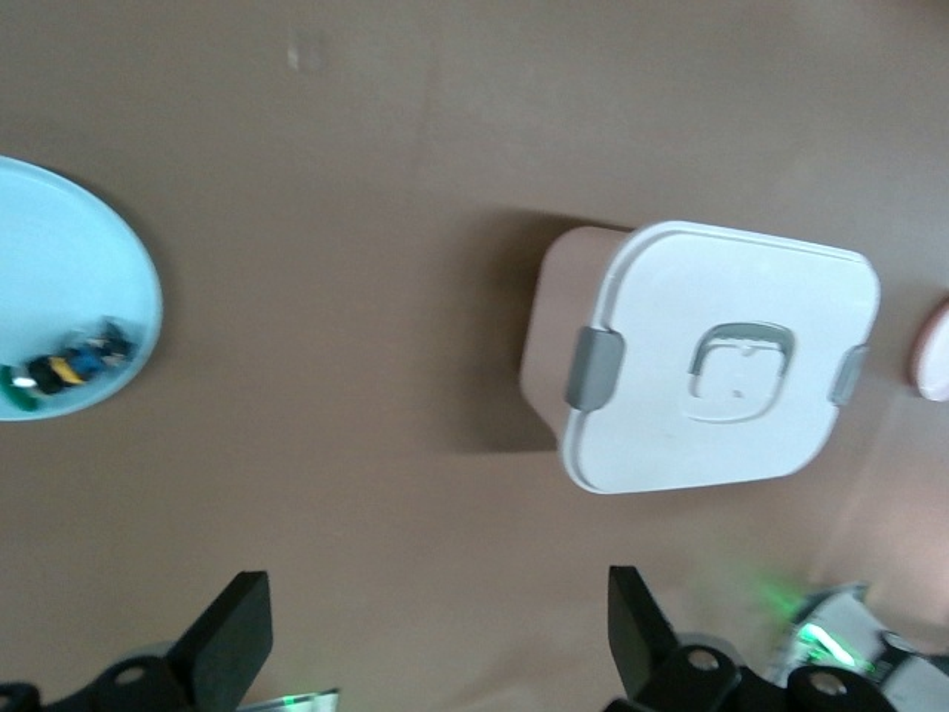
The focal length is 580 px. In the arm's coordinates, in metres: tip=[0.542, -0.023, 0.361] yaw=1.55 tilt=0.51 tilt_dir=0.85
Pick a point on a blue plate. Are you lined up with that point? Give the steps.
Blue plate: at (77, 267)
Going straight down, the gripper lands at: (292, 279)
Gap right in the image ≈ -0.145 m
Gap up in the image ≈ 0.028 m
Image right, in the arm's axes = (cos(yaw), sin(yaw)) = (cos(1.55), sin(1.55)) = (0.021, 1.000)
Image up, in the arm's axes = (-sin(yaw), cos(yaw)) = (-1.000, 0.021)
Move = gap right × image right + gap up × image up = -0.145 × (0.021, 1.000) + 0.028 × (-1.000, 0.021) = (-0.031, -0.144) m
New position = tip + move = (0.542, -0.023) + (-0.031, -0.144) = (0.511, -0.167) m
Length of the move = √((-0.031)² + (-0.144)²) = 0.147 m
Lined up (within 0.02 m)? 0.147 ≥ 0.02, so no
